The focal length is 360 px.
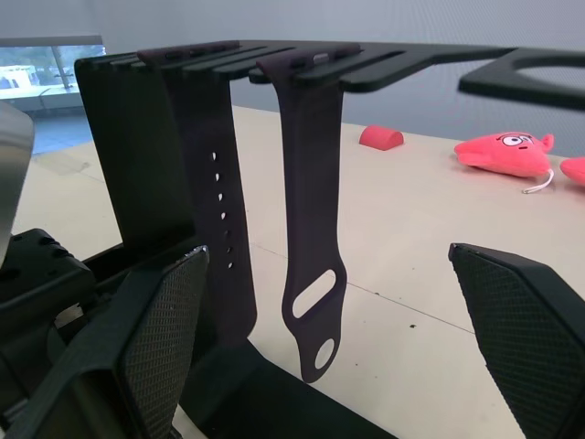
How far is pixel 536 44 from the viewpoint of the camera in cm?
53.7

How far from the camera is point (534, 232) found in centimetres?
32.9

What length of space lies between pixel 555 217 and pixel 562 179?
103 mm

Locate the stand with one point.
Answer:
(403, 66)

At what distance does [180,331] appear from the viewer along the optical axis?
8.1 cm

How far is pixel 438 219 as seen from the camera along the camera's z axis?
35.6cm

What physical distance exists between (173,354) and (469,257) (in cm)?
7.6

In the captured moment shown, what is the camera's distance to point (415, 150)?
1.718 feet

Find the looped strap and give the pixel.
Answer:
(310, 237)

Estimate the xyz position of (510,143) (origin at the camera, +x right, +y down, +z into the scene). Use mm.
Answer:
(259, -91, 424)

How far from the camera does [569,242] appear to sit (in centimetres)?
31.3

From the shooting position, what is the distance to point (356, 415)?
18.5 centimetres

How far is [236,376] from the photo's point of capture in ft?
0.672

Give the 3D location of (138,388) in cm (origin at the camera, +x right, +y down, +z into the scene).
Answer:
(-2.6, 2.9, 6.1)

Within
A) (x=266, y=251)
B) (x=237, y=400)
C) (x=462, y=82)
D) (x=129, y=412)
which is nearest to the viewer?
(x=129, y=412)

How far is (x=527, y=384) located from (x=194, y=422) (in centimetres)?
16.6

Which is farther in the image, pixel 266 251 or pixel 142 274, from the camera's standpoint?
pixel 266 251

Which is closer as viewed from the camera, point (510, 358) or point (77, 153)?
point (510, 358)

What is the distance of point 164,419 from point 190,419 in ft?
0.442

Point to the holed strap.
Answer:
(220, 228)
